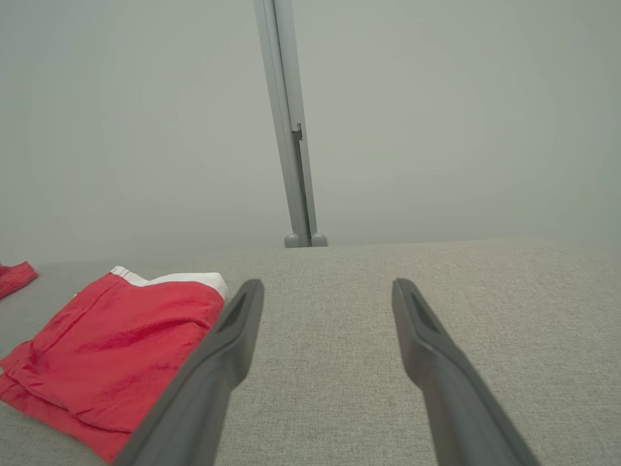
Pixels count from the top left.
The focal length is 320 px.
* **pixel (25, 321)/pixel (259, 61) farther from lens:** Pixel (259, 61)
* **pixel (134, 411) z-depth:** 22.2 centimetres
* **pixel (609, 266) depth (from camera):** 36.7 centimetres
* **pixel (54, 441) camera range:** 23.3 centimetres
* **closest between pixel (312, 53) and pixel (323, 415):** Pixel (323, 415)
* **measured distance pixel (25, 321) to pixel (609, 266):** 71.9 centimetres
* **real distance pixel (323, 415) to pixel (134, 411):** 13.7 centimetres
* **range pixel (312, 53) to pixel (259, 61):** 10.9 centimetres
